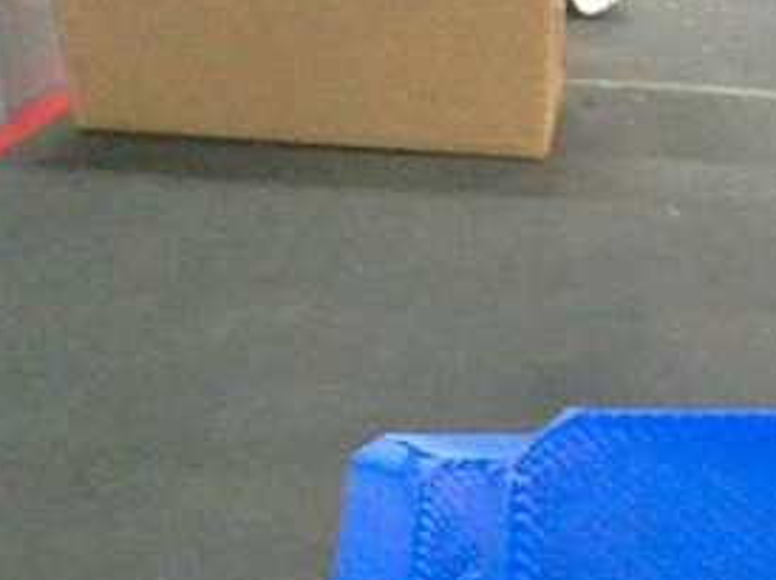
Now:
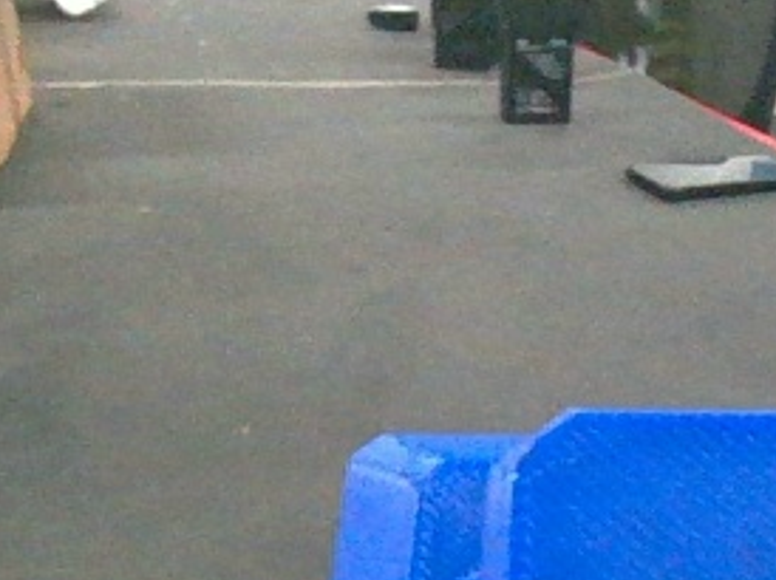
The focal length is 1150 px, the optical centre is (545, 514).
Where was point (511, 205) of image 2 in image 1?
out of view
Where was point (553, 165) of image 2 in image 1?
out of view
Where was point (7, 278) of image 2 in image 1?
[562, 267]
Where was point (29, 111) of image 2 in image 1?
[563, 107]
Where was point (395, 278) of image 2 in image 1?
out of view
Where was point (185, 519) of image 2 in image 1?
hidden
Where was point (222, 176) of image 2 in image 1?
[742, 186]
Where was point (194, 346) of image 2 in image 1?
[734, 354]
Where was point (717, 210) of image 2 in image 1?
out of view
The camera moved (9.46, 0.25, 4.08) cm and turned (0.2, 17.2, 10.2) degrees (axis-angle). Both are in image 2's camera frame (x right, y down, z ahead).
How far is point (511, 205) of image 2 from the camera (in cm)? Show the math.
Match in image 1: out of view, so can't triangulate
Depth ≈ 99.5 cm
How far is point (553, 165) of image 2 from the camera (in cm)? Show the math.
Match in image 1: out of view, so can't triangulate
Depth ≈ 111.2 cm
